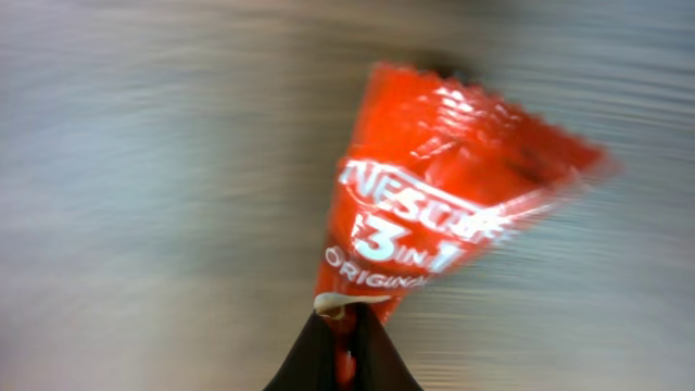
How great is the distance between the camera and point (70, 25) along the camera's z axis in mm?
52

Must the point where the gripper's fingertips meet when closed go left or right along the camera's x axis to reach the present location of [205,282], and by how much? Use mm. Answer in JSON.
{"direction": "left", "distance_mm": 36}

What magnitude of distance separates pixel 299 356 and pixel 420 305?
1.84 inches

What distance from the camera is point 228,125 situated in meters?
0.06

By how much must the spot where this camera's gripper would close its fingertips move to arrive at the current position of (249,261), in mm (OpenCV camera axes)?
(-23, -18, -8)

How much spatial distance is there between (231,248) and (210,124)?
32 mm

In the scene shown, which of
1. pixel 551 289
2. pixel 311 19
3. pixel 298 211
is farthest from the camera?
pixel 551 289

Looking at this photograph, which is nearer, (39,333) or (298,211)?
(298,211)

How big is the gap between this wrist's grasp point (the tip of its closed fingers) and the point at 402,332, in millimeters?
26

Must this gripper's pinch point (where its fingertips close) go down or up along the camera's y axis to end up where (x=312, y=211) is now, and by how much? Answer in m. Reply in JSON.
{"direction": "up", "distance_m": 0.031}

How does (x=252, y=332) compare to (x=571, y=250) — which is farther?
(x=252, y=332)

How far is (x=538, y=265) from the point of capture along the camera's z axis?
91 mm

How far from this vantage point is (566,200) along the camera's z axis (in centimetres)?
7.7

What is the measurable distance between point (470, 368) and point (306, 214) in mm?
97

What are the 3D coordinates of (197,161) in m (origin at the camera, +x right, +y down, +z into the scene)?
(-0.028, -0.006, 0.068)

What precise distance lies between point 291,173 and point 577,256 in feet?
0.25

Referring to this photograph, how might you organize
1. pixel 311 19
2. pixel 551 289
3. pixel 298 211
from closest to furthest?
1. pixel 311 19
2. pixel 298 211
3. pixel 551 289

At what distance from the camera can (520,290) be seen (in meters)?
0.10

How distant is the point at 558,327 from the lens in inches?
4.41

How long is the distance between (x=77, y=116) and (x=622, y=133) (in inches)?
3.96

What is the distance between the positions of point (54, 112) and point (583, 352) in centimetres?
16.5

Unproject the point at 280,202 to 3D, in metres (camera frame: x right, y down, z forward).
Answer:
(-0.013, 0.002, 0.075)

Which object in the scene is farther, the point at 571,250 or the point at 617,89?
the point at 571,250

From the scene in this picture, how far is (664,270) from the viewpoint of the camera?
95mm

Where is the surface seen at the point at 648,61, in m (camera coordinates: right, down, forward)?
(0.051, -0.022, 0.058)

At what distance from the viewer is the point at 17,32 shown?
0.05 meters

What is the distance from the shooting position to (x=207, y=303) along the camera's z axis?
0.10 meters
